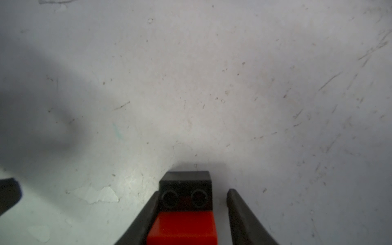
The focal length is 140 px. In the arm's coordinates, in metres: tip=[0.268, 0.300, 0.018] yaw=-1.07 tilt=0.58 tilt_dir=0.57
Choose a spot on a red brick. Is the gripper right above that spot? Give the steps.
Red brick: at (182, 228)
Going straight down, the gripper lands at: (194, 198)
Error right in the image ≈ -0.004 m
Error up in the image ≈ 0.000 m
Image right, in the arm's axes = (cos(yaw), sin(yaw)) = (cos(-1.07), sin(-1.07)) = (0.480, -0.877)
Image up, in the arm's axes = (-sin(yaw), cos(yaw)) = (0.877, 0.480)
Move = error right × image right + error up × image up = -0.004 × (0.480, -0.877) + 0.000 × (0.877, 0.480) = (-0.002, 0.004) m
Target = tip + move = (0.268, 0.300) + (-0.002, 0.004) = (0.266, 0.304) m
Length of the move = √((-0.002)² + 0.004²) = 0.004 m
Lined up (within 0.02 m)? 0.004 < 0.02, so yes
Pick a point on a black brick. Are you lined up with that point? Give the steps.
Black brick: at (186, 191)
Going straight down, the gripper lands at: (194, 198)
Error right in the image ≈ -0.003 m
Error up in the image ≈ 0.011 m
Image right, in the arm's axes = (cos(yaw), sin(yaw)) = (cos(-1.07), sin(-1.07)) = (0.480, -0.877)
Image up, in the arm's axes = (-sin(yaw), cos(yaw)) = (0.877, 0.480)
Move = error right × image right + error up × image up = -0.003 × (0.480, -0.877) + 0.011 × (0.877, 0.480) = (0.008, 0.008) m
Target = tip + move = (0.268, 0.300) + (0.008, 0.008) = (0.276, 0.308) m
Length of the move = √(0.008² + 0.008²) = 0.011 m
Lined up (within 0.02 m)? 0.011 < 0.02, so yes
